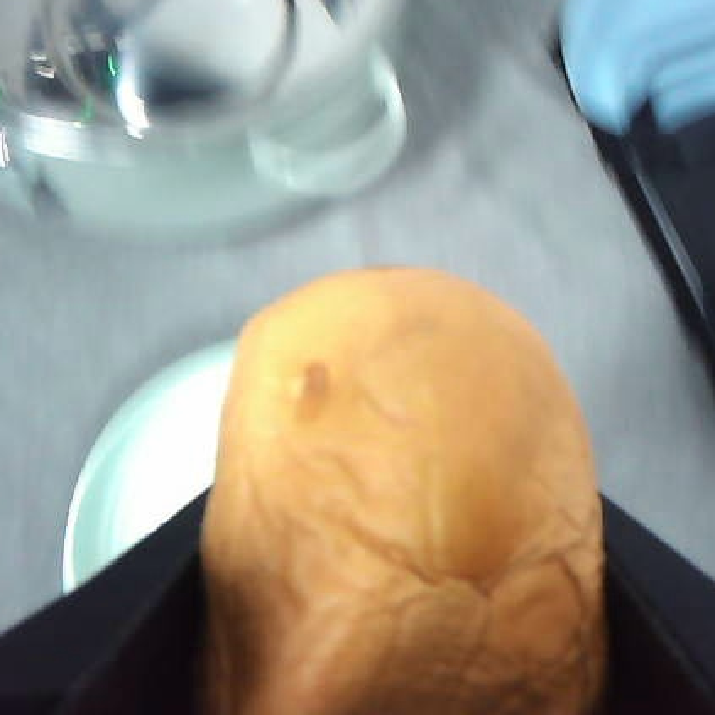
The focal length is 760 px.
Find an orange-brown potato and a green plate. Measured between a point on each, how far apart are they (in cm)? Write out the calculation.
Orange-brown potato: pixel (404, 497), depth ≈ 8.2 cm
Green plate: pixel (152, 470), depth ≈ 39.9 cm
Offset across the image ≈ 14.2 cm
Depth offset = 39.9 - 8.2 = 31.7 cm
Total distance = sqrt(offset across the image^2 + depth offset^2) = sqrt(14.2^2 + 31.7^2) = 34.7 cm
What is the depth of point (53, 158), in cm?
30.7
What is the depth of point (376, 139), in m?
0.332
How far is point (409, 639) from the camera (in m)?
0.077
